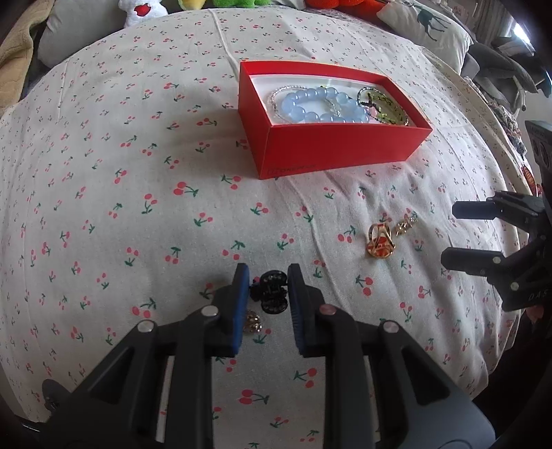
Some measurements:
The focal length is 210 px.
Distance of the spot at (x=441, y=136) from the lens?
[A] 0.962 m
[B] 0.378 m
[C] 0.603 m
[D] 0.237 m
D
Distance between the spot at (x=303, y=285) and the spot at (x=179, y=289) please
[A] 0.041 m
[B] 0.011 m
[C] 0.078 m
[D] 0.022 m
C
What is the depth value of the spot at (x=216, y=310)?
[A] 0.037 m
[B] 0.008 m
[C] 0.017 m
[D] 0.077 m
D
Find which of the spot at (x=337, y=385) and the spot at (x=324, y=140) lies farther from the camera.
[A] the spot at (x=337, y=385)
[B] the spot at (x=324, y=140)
B
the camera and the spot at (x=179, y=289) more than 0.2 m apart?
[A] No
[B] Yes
A
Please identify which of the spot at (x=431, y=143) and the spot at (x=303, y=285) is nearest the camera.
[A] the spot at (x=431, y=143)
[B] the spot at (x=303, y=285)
B
